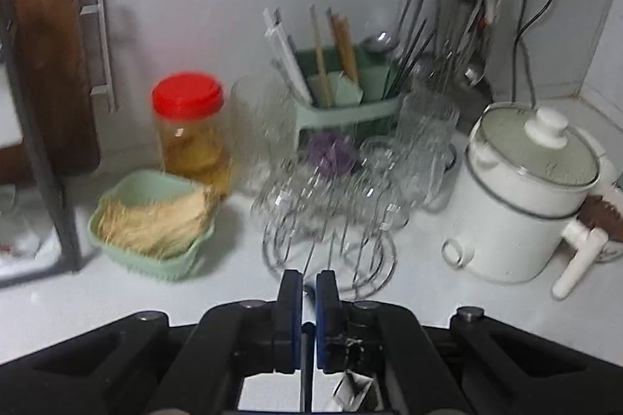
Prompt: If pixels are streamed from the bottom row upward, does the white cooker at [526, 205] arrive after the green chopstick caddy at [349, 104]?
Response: no

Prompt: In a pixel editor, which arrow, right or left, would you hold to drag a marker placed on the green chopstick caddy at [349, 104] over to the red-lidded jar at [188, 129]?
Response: left

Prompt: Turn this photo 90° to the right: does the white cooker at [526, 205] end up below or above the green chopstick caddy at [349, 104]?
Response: below

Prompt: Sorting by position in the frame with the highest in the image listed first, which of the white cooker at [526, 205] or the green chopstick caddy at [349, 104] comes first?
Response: the green chopstick caddy

